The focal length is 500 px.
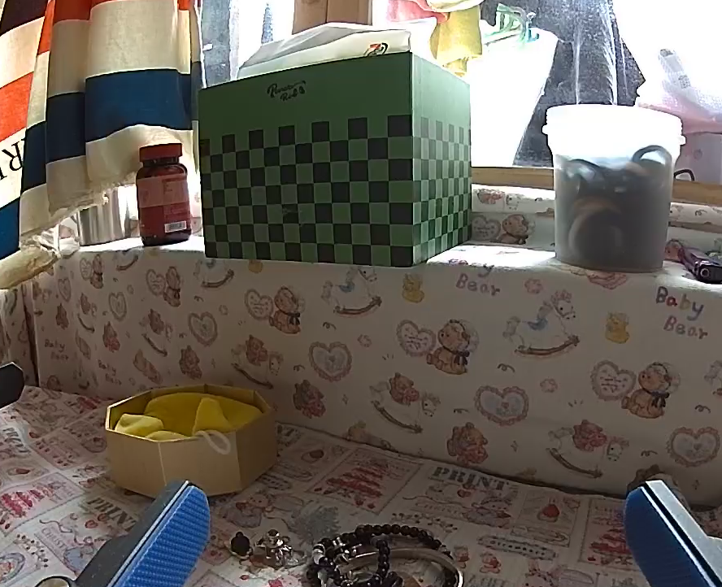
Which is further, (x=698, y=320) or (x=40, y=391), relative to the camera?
(x=40, y=391)

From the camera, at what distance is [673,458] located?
10.41 inches

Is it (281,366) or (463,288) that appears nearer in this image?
(463,288)

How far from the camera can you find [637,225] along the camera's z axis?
27.7cm

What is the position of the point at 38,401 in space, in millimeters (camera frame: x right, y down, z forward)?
(-377, 112, 481)

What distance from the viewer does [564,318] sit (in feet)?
0.939

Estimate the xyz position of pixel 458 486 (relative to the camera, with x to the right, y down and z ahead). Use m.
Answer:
(0.064, 0.130, 0.314)

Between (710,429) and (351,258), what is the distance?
25.7 cm

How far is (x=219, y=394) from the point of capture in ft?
1.286

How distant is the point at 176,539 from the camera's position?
8.8cm

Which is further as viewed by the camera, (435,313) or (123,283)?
(123,283)

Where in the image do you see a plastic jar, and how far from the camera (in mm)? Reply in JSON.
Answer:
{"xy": [614, 190], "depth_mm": 275}

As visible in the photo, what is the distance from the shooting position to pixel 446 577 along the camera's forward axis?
0.720 ft

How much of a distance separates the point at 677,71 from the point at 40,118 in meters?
0.641

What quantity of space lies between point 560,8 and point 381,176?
0.648 metres

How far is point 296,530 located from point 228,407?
0.136 metres

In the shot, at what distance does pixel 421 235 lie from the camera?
311 millimetres

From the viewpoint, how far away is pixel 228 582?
22.1 cm
